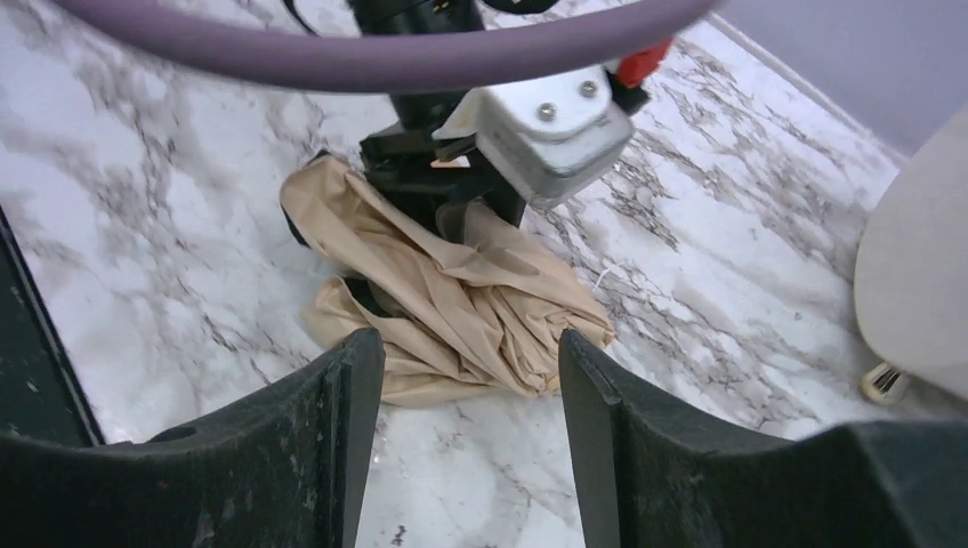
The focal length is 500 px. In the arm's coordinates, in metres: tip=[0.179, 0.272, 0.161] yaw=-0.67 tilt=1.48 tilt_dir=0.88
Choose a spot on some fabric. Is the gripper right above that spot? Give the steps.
Fabric: at (482, 299)
Where the gripper would land: (424, 464)
Offset right in the picture ≈ 0.023 m
Offset up in the picture ≈ 0.078 m
Picture right, in the arm's axes = (cos(yaw), sin(yaw)) = (cos(-0.67), sin(-0.67)) = (0.784, -0.621)
Picture up, in the arm's axes = (-sin(yaw), cos(yaw)) = (0.621, 0.784)
Move = offset right · picture right + offset up · picture up = 0.023 · (0.784, -0.621) + 0.078 · (0.621, 0.784) = (0.066, 0.047) m
Goal = tip + move = (0.179, 0.272) + (0.066, 0.047) = (0.245, 0.319) m
Length of the move = √(0.066² + 0.047²) = 0.081 m
Lined up (within 0.02 m)? 0.081 ≥ 0.02, so no
